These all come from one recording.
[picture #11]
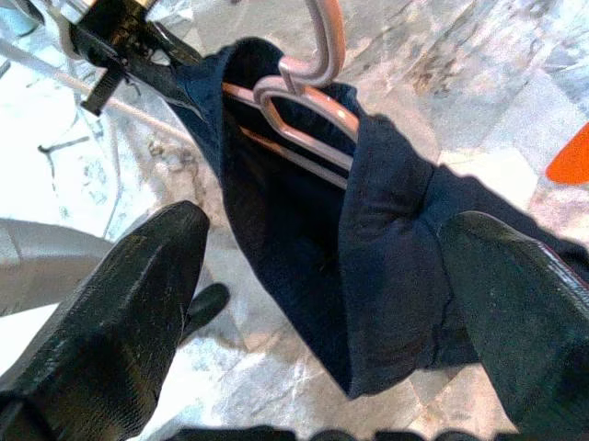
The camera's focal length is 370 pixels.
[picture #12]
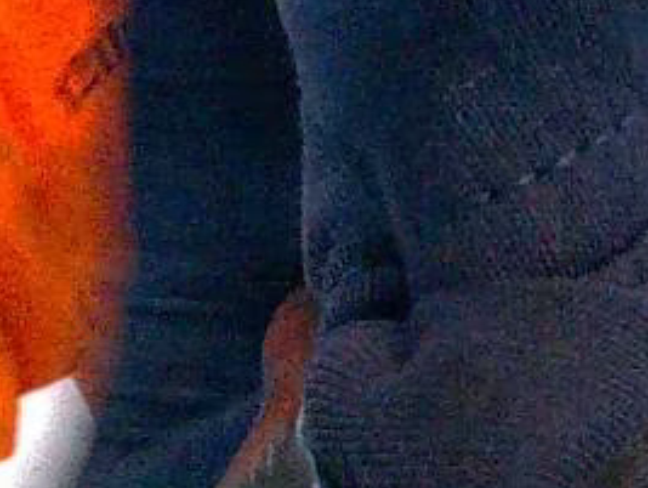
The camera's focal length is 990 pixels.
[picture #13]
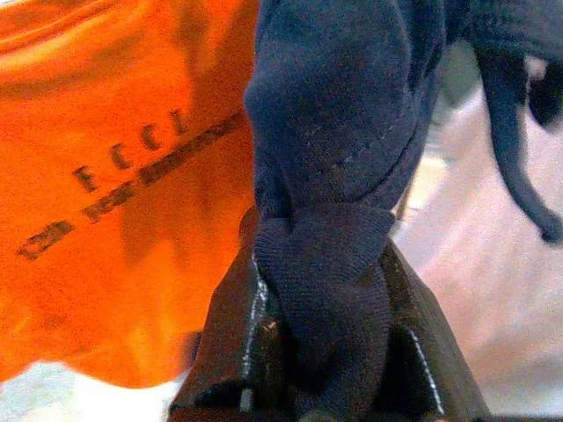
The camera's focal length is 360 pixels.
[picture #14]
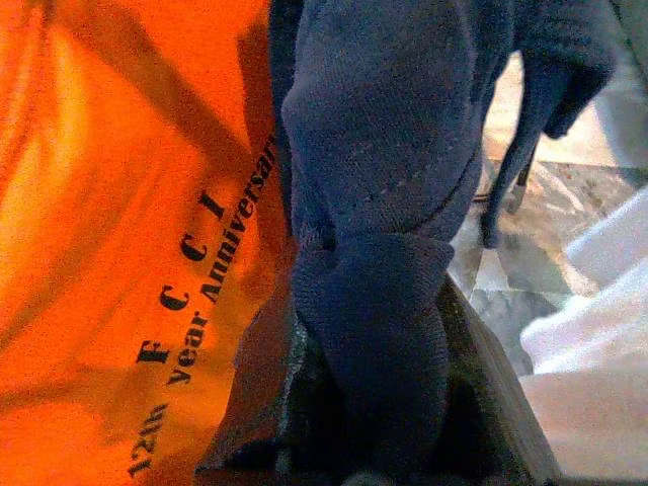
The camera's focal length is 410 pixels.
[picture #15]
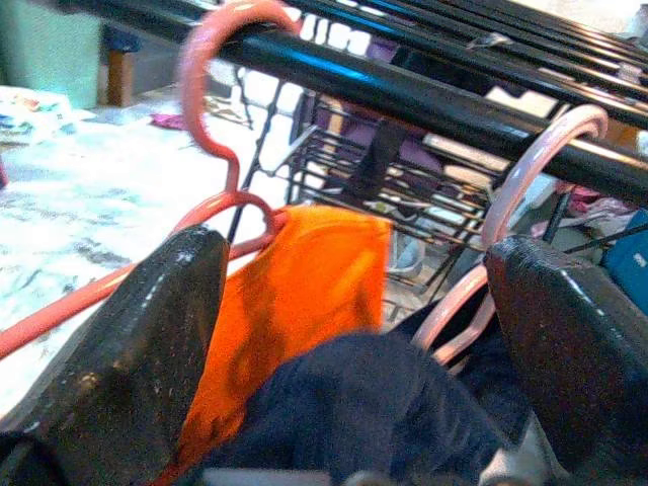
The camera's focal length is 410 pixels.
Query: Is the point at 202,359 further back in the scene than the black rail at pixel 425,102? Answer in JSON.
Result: {"value": false}
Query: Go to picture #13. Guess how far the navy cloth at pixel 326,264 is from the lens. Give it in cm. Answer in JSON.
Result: {"value_cm": 6.0}
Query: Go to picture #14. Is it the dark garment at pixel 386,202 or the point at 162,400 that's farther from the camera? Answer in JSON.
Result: {"value": "point at 162,400"}
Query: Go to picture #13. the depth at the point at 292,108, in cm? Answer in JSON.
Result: {"value_cm": 6.6}
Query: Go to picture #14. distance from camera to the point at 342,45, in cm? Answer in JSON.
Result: {"value_cm": 6.7}
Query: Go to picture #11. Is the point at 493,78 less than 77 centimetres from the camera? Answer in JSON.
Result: {"value": false}
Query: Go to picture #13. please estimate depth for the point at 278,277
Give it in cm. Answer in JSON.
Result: {"value_cm": 6.2}
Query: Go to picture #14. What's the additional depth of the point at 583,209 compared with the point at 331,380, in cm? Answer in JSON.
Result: {"value_cm": 81.3}
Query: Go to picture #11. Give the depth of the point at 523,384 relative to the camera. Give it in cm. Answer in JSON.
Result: {"value_cm": 7.1}
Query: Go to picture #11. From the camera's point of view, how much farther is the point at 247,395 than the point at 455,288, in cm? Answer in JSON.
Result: {"value_cm": 67.8}
